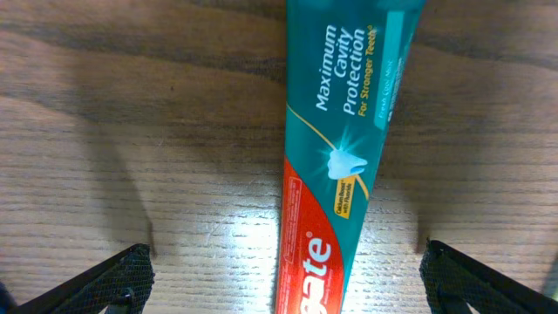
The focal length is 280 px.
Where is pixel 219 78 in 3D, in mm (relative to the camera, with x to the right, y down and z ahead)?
(-17, -22, 79)

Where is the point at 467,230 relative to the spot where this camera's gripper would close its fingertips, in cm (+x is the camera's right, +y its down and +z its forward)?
(6.6, -0.8, 0.2)

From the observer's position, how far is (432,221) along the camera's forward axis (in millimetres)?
96

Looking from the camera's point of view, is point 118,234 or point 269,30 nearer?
point 269,30

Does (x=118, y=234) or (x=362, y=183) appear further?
(x=118, y=234)

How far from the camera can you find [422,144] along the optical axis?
3.39 inches

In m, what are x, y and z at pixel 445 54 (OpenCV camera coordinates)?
(0.045, -0.028, 0.077)

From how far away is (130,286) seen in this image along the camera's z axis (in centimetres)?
8.5

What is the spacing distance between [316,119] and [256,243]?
5.1cm

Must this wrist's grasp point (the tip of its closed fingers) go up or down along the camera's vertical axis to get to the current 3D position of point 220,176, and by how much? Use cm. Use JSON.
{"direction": "up", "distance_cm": 2.8}

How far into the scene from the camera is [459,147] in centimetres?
8.7

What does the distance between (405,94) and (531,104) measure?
1.49 inches

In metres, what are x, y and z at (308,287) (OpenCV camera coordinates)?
(0.008, 0.037, 0.080)

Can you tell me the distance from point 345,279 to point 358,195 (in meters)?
0.027

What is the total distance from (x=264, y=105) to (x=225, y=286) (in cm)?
6.9

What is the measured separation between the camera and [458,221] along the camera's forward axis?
0.315ft

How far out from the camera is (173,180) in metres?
0.089

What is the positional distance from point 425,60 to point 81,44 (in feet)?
0.307

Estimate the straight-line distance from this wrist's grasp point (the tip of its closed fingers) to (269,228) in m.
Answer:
0.010

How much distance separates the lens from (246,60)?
77 mm

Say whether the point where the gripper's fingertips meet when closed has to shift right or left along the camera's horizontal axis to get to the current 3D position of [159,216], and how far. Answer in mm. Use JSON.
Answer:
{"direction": "left", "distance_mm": 40}

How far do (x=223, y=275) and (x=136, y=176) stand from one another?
0.046m

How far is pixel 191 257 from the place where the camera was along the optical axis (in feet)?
0.327

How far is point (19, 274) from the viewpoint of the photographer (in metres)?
0.101
